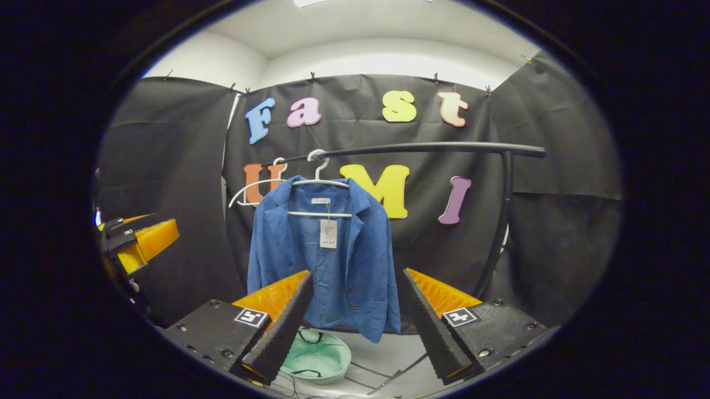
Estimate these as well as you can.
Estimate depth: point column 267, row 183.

About 88.5cm.

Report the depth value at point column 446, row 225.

About 86.2cm.

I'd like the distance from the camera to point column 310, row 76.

About 91.9cm.

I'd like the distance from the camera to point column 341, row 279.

About 51.2cm.

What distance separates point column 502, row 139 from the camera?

About 71.5cm.

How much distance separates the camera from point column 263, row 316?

About 6.4cm.

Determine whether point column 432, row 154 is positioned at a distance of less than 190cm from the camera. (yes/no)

Yes.

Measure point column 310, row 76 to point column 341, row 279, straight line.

About 138.1cm.

